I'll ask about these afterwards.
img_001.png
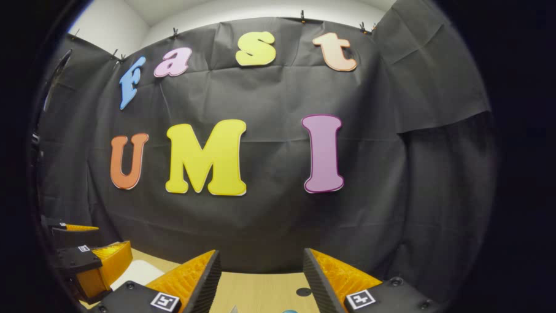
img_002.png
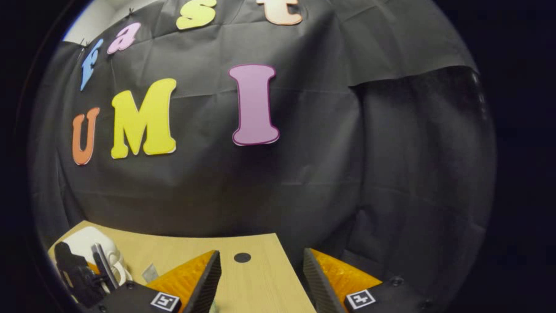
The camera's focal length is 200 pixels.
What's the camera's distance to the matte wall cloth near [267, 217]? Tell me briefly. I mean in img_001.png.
668 millimetres, roughly.

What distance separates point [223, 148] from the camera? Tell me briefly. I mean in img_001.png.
About 727 millimetres from the camera.

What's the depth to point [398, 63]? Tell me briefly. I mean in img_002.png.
Roughly 572 millimetres.

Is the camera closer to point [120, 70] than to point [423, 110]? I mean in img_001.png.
No.

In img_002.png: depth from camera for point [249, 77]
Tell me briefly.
Roughly 621 millimetres from the viewpoint.

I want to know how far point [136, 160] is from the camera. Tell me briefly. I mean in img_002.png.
Point [136, 160] sits about 600 millimetres away.

